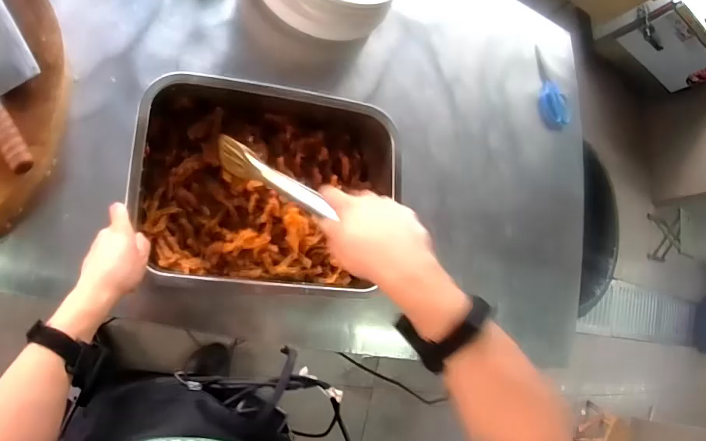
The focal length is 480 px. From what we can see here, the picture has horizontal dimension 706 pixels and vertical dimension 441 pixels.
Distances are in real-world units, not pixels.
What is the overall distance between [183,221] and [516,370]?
17.52 inches

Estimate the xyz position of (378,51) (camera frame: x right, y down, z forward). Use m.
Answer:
(0.056, -0.300, 0.829)

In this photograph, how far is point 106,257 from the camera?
439mm

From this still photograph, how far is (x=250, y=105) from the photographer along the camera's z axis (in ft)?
2.08

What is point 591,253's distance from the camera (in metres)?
1.40

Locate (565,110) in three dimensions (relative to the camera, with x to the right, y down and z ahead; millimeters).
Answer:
(521, -252, 1044)

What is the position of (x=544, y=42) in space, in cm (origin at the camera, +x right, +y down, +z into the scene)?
(50.7, -43.5, 108.6)

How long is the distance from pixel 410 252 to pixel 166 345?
1.14 metres

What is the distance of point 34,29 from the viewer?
0.50 meters

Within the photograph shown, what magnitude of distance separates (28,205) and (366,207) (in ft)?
1.50

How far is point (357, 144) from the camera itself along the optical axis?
71.8 cm

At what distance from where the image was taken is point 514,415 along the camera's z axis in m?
0.37

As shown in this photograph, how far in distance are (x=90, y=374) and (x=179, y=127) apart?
13.18 inches

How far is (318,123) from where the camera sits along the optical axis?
68.4 centimetres

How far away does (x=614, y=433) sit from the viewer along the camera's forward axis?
7.525 ft

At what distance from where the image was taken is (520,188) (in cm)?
93.3
